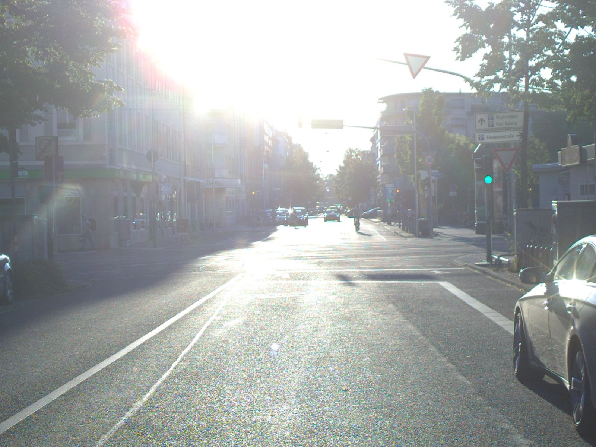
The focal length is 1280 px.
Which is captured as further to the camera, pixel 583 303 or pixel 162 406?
pixel 162 406

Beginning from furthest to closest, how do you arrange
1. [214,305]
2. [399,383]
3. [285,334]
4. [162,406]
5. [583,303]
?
[214,305], [285,334], [399,383], [162,406], [583,303]

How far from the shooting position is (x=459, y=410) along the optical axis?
9921mm

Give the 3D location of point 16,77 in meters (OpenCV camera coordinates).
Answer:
(-5.88, -3.04, 26.56)

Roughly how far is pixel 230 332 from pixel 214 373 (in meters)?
4.42

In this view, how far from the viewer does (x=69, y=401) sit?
1016cm

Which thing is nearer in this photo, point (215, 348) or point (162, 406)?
point (162, 406)

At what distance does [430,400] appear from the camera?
34.1 ft

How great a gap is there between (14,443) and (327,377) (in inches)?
159

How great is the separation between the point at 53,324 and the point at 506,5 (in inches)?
744

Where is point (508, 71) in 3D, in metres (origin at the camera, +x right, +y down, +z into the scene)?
(5.07, -3.65, 30.89)

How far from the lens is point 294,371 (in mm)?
12116

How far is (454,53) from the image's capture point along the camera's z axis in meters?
36.5

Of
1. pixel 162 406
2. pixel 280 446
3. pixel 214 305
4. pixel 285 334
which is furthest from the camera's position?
pixel 214 305

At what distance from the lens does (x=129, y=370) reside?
12.3 meters

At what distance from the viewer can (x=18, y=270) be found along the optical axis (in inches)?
929

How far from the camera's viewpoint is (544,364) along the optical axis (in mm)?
11148

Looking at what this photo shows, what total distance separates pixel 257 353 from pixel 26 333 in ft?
15.2

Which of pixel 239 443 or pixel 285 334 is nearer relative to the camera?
pixel 239 443

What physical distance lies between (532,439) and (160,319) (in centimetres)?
1061

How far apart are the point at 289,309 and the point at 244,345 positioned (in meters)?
5.24

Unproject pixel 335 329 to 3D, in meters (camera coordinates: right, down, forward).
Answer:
(0.49, 1.37, 16.72)

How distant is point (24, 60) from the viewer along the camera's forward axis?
84.7ft
